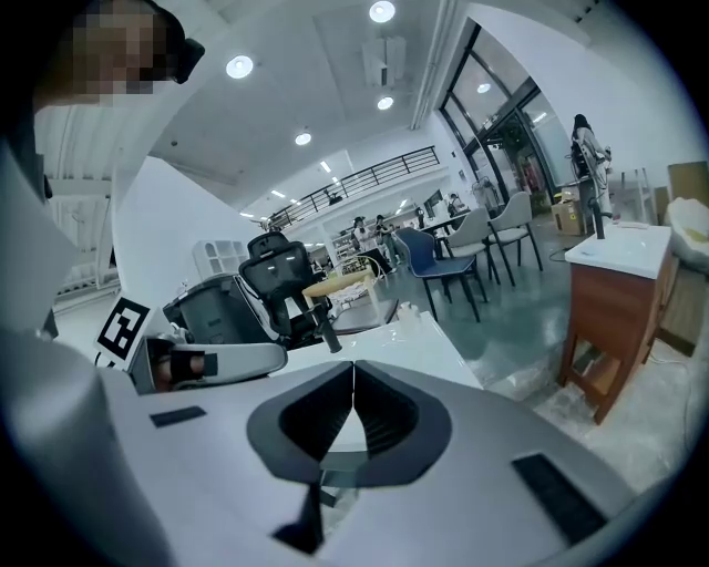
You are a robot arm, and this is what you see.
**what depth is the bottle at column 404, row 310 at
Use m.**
That's 0.49 m.

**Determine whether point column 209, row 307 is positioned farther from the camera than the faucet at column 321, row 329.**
Yes

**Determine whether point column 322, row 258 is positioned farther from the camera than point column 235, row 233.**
Yes

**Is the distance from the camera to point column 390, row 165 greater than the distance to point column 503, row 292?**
Yes

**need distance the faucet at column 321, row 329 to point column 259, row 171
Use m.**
I get 7.19 m.

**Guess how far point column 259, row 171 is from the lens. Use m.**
It's roughly 5.18 m from the lens.

